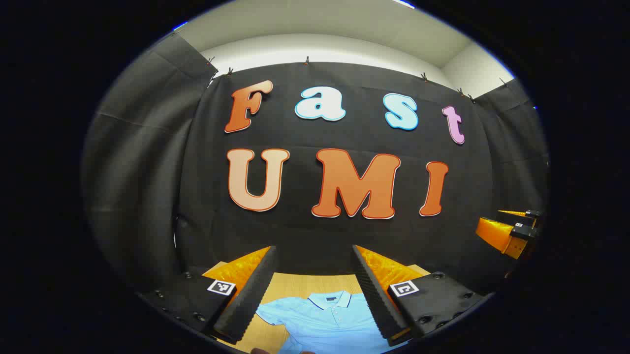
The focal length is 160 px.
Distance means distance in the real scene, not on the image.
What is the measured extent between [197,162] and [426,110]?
1419 mm

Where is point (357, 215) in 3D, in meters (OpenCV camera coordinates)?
(0.197, 0.181, 0.676)

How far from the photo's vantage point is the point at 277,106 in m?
0.741

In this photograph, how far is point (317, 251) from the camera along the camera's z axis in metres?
0.688

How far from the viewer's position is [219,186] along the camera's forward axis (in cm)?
71.7

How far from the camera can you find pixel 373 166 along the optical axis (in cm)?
66.9

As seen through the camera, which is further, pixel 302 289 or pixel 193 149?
pixel 193 149

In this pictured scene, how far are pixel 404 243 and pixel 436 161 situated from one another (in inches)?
21.68

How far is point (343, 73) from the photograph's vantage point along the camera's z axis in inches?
29.13

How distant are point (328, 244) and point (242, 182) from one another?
0.527 meters

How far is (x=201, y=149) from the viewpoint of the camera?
72.8 cm

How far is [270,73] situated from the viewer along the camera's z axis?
30.66 inches

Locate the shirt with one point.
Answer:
(325,322)

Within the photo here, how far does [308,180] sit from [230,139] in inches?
20.29

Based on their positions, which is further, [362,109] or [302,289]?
[362,109]

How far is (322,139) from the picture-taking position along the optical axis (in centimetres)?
70.0

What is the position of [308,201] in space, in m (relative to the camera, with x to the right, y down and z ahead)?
(-0.023, 0.104, 0.681)

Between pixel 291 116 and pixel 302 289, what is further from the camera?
pixel 291 116
